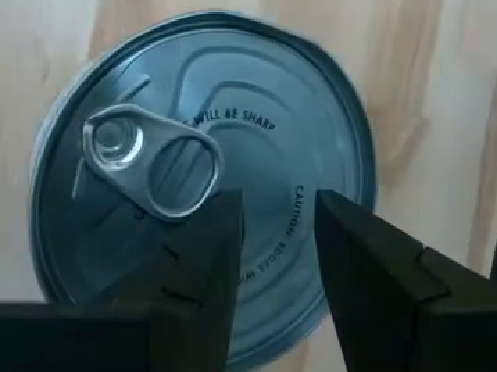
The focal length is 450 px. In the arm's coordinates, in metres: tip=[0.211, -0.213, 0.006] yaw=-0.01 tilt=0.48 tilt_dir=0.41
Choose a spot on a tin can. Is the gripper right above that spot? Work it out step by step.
Tin can: at (203, 174)
Where the gripper would land: (267, 199)
Gap right in the picture ≈ -0.016 m
Gap up in the picture ≈ 0.008 m
Picture right, in the arm's axes = (cos(yaw), sin(yaw)) = (cos(-0.01), sin(-0.01)) = (1.000, -0.010)
Picture up, in the arm's axes = (-sin(yaw), cos(yaw)) = (0.010, 1.000)
Move = gap right × picture right + gap up × picture up = -0.016 × (1.000, -0.010) + 0.008 × (0.010, 1.000) = (-0.016, 0.008) m
New position = tip + move = (0.211, -0.213) + (-0.016, 0.008) = (0.195, -0.205) m
Length of the move = √((-0.016)² + 0.008²) = 0.018 m
Lined up (within 0.02 m)? 0.018 < 0.02, so yes
